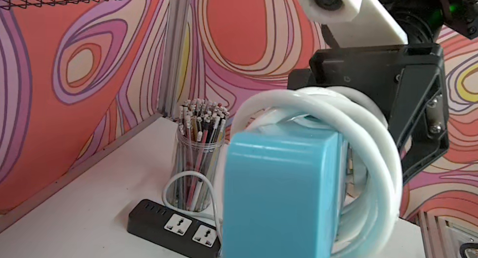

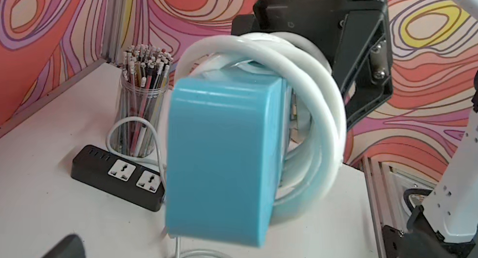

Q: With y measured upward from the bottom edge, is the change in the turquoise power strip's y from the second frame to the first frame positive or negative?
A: negative
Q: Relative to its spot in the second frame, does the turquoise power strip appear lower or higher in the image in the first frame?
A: lower
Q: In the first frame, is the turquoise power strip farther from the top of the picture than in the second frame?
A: yes
